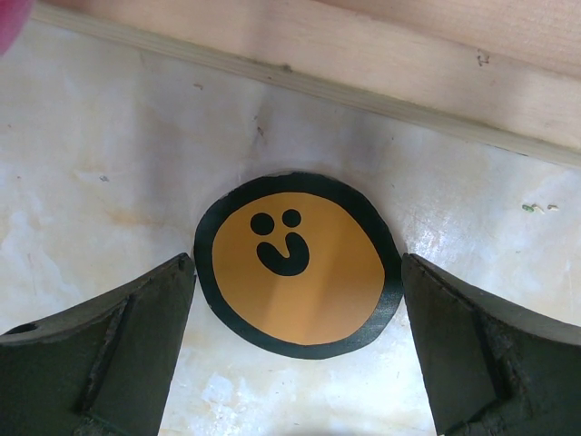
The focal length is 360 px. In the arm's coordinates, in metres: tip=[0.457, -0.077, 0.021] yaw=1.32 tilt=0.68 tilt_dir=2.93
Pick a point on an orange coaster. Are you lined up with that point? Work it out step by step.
Orange coaster: at (298, 263)
Going straight down, the gripper lands at: (297, 263)
Error right in the image ~ 0.001 m
Error up in the image ~ -0.001 m
Image right, in the arm's axes = (cos(yaw), sin(yaw)) = (cos(1.32), sin(1.32)) = (0.248, 0.969)
Image up, in the arm's axes = (-sin(yaw), cos(yaw)) = (-0.969, 0.248)
Move = error right * image right + error up * image up = 0.001 * (0.248, 0.969) + (-0.001) * (-0.969, 0.248) = (0.001, 0.001) m
New position = tip + move = (0.457, -0.077) + (0.001, 0.001) = (0.458, -0.076) m
Distance to move = sqrt(0.001**2 + 0.001**2) = 0.001 m
Lined up (within 0.02 m)? 0.001 < 0.02, so yes
